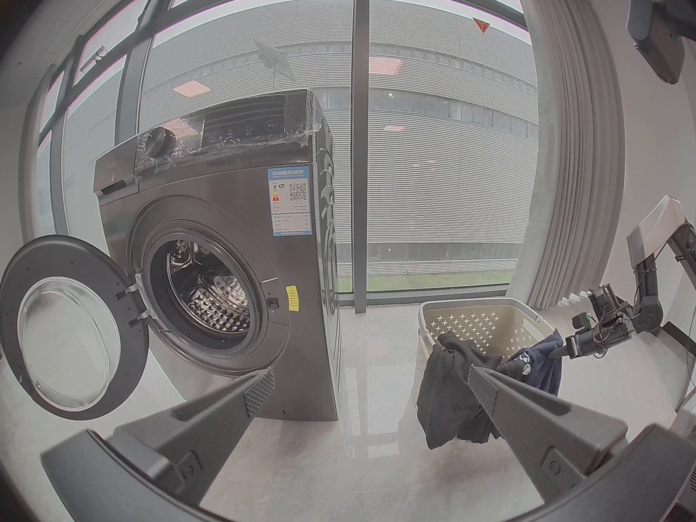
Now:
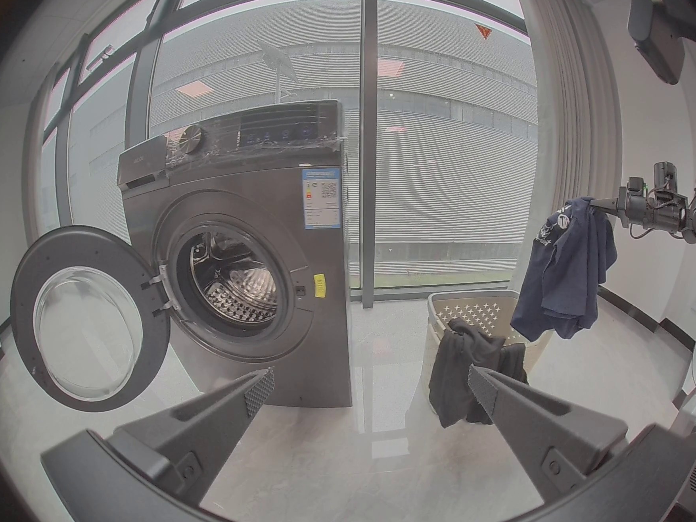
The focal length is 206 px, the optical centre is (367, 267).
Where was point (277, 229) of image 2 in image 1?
[245, 237]
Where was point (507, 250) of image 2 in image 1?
[507, 250]
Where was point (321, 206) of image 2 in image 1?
[290, 210]
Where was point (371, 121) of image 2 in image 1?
[362, 119]
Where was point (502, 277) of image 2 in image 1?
[502, 279]
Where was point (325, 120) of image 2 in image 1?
[292, 112]
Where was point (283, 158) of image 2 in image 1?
[247, 157]
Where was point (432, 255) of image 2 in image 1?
[429, 258]
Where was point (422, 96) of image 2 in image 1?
[418, 92]
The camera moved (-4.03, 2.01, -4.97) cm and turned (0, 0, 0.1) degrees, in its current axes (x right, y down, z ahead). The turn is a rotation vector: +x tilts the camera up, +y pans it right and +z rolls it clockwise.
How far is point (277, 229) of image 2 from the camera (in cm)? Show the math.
In image 1: (245, 237)
Lens distortion: too large to triangulate
Estimated depth ≈ 37.7 cm
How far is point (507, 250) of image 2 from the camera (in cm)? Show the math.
In image 1: (507, 250)
Lens distortion: too large to triangulate
Estimated depth ≈ 132.5 cm
